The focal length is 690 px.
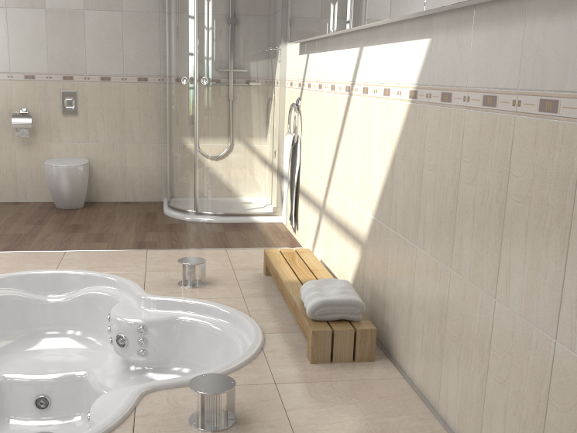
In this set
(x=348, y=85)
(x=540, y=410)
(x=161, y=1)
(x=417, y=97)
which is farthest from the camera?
(x=161, y=1)

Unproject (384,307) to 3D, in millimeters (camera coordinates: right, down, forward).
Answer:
(399, 381, 2865)

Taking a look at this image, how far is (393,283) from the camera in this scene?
275 cm

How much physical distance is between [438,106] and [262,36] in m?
2.92

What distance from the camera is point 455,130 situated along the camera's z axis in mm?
2181

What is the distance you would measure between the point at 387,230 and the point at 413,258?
31 centimetres

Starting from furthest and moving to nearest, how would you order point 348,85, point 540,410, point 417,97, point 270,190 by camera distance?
point 270,190, point 348,85, point 417,97, point 540,410

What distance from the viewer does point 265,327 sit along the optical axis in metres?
3.05

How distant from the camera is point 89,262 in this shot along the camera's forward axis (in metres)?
3.98

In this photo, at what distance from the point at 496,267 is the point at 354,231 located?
4.66ft

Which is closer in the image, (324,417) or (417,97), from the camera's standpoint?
(324,417)

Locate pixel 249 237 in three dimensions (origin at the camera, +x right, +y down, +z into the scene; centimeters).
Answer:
(-27, 15, 475)

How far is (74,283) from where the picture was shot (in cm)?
374

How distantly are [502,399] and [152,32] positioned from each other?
15.2ft

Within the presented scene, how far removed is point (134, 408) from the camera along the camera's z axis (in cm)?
225

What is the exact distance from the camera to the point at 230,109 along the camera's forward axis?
5.06 meters

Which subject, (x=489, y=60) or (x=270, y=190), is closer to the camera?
(x=489, y=60)

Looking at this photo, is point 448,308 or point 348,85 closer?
point 448,308

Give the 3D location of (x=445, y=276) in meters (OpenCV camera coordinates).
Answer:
(0.51, 0.20, 2.25)

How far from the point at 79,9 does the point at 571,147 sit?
4.84 metres

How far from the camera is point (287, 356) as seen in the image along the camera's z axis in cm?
273

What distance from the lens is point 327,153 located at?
3.82 metres

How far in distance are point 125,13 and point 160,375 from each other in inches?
134
